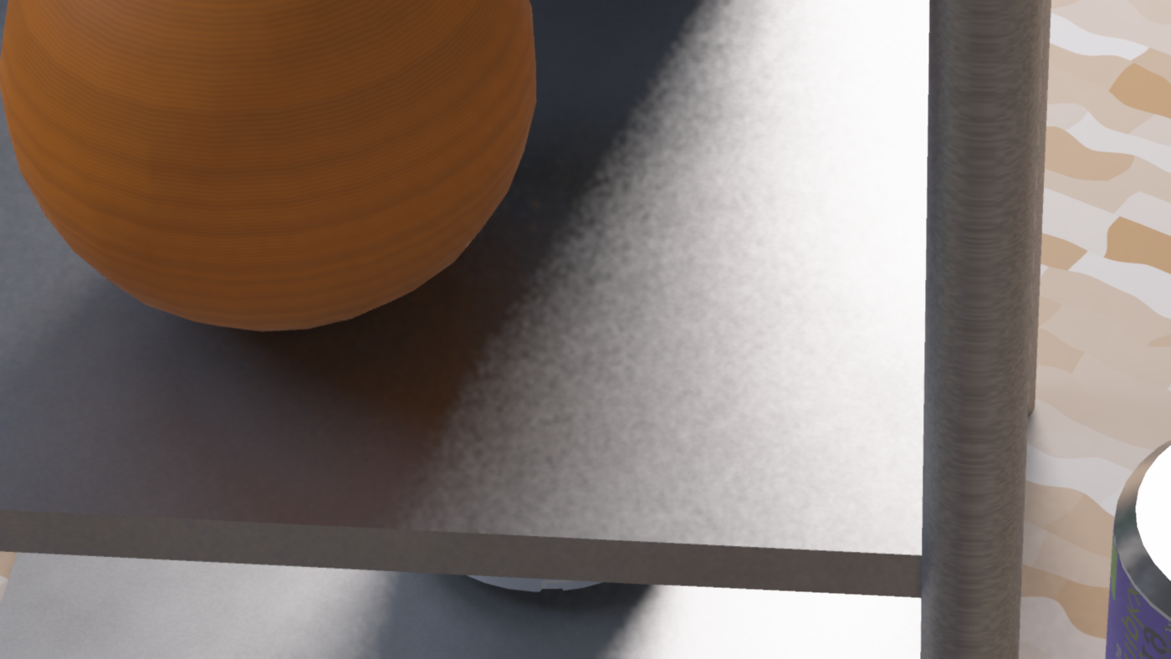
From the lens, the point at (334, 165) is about 541 mm away.
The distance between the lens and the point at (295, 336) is 586 mm.
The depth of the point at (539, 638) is 859 mm.
